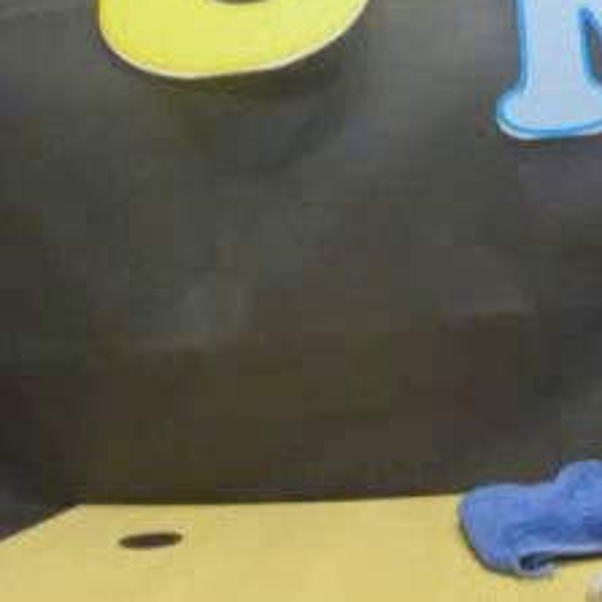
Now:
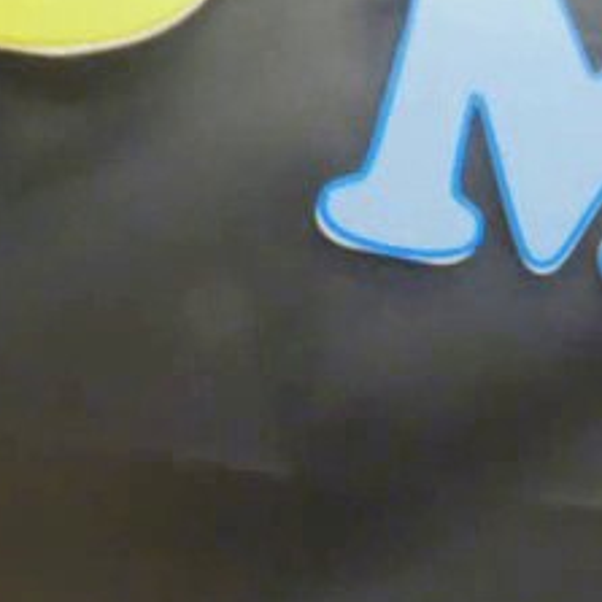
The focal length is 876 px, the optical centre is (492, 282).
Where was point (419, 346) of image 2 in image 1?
[600, 195]
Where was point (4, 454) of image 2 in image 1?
[332, 345]
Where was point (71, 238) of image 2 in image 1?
[335, 183]
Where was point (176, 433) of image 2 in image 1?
[452, 296]
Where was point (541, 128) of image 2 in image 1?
out of view
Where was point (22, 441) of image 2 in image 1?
[344, 331]
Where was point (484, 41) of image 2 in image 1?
out of view
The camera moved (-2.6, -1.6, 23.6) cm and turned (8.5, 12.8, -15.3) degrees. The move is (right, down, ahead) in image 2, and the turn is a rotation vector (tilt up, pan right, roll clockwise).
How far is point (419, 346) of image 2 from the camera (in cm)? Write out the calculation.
Match in image 1: (600, 195)
Lens distortion: too large to triangulate
Depth by eye ≈ 59.8 cm
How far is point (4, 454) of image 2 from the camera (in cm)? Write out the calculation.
Match in image 1: (332, 345)
Lens distortion: too large to triangulate
Depth by eye ≈ 51.3 cm
